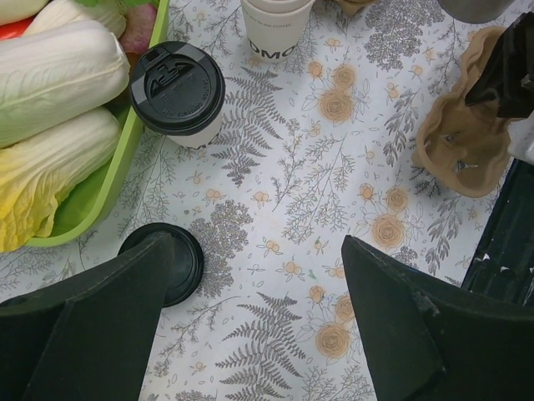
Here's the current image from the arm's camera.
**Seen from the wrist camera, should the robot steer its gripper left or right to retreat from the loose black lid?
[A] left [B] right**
[B] right

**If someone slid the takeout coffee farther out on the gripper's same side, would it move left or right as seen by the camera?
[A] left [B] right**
[A] left

